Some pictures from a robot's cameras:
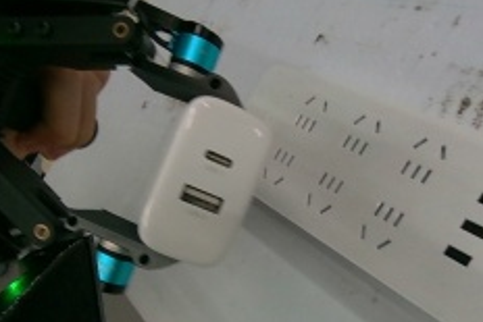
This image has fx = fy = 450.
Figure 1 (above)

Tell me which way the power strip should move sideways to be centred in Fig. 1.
left
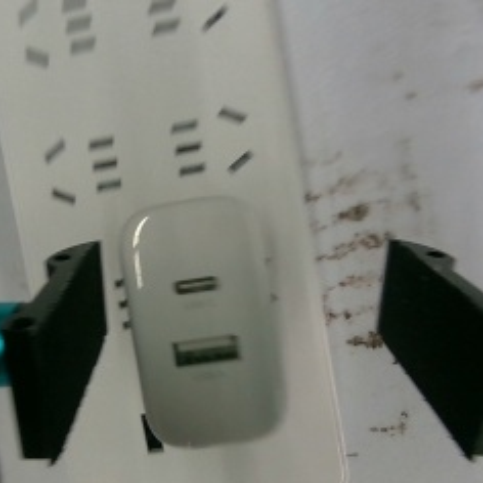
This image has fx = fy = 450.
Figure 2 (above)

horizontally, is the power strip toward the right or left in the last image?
left
